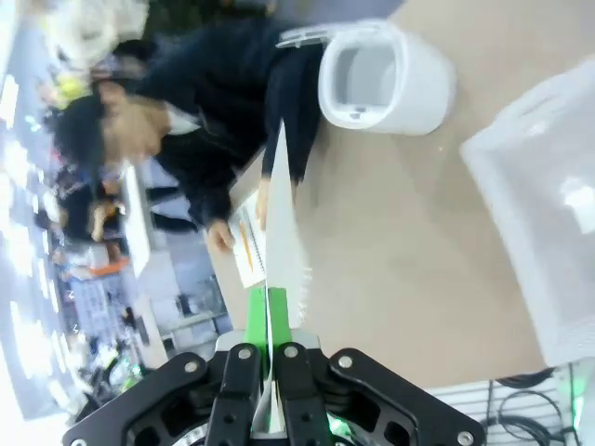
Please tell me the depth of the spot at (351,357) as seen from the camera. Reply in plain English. Somewhere near 10.2cm.
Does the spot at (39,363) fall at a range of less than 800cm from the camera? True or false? true
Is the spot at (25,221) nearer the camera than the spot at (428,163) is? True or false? false
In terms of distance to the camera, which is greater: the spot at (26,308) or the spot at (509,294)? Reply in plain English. The more distant is the spot at (26,308).
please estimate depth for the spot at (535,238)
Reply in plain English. Maybe 36.0cm.
